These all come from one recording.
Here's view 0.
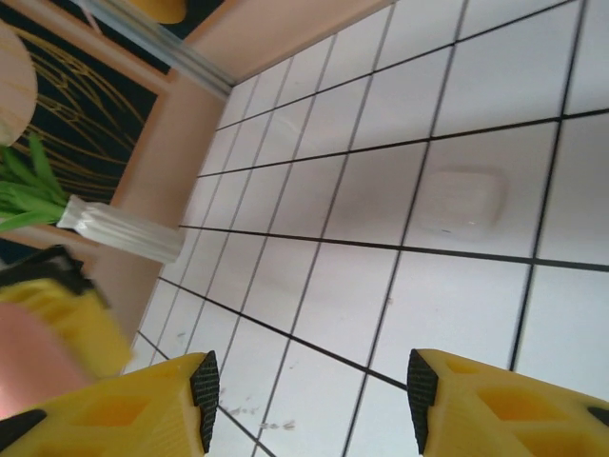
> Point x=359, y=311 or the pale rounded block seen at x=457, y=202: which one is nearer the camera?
The pale rounded block seen at x=457, y=202.
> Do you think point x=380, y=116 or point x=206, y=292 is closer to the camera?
Point x=380, y=116.
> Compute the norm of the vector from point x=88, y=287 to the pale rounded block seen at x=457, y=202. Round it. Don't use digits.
Twenty-three centimetres.
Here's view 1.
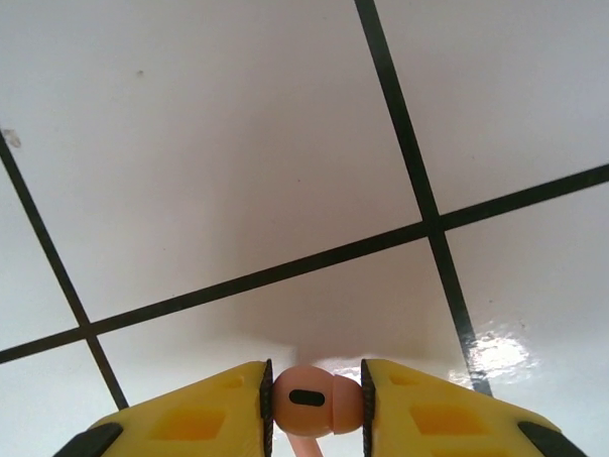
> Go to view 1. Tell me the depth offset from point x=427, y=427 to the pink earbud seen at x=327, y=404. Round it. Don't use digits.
Two centimetres.
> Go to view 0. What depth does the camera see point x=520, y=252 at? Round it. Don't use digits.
Twenty-four centimetres.
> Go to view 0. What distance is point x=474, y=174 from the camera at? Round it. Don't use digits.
Twenty-six centimetres.
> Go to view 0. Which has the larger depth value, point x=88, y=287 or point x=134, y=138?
Point x=134, y=138.
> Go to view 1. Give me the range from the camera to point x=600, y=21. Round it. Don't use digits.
Eight centimetres.
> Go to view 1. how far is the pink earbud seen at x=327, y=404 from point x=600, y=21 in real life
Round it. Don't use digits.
Ten centimetres.
